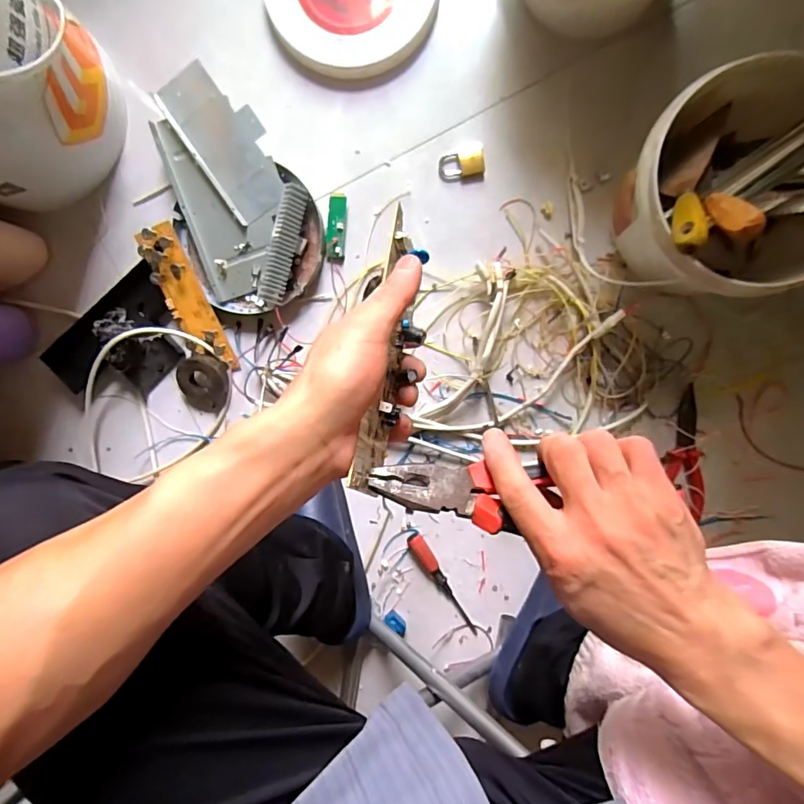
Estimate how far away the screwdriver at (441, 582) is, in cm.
69.8
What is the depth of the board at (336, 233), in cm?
66.0
